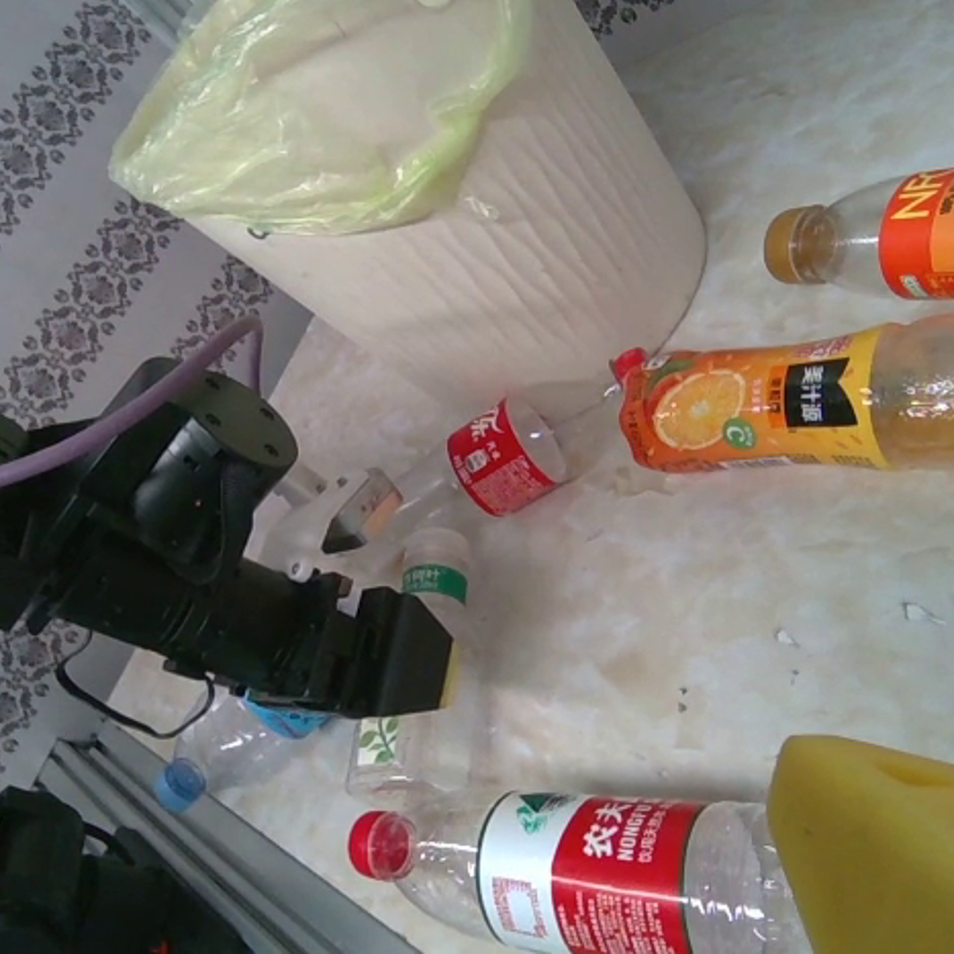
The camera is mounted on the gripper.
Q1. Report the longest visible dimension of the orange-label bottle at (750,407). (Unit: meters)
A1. around 0.116 m

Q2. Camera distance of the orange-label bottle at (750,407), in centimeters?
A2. around 36.3 cm

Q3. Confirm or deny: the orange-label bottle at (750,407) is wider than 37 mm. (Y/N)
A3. Y

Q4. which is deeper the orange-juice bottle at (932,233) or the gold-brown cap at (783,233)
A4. the gold-brown cap

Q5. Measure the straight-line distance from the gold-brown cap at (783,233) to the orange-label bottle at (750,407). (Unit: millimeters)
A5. around 120 mm

